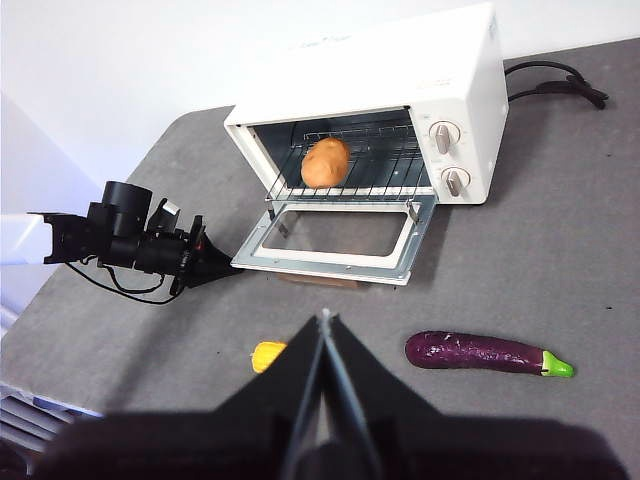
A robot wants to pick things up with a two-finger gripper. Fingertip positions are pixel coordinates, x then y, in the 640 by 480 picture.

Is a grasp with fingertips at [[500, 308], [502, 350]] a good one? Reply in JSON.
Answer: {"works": false, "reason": "finger_hits_object"}

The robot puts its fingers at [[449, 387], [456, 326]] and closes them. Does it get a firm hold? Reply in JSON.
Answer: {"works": true}

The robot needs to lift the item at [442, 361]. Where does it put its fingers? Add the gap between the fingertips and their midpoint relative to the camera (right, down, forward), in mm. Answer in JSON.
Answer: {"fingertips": [[470, 329], [480, 386]], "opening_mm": 69, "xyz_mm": [165, 132, 505]}

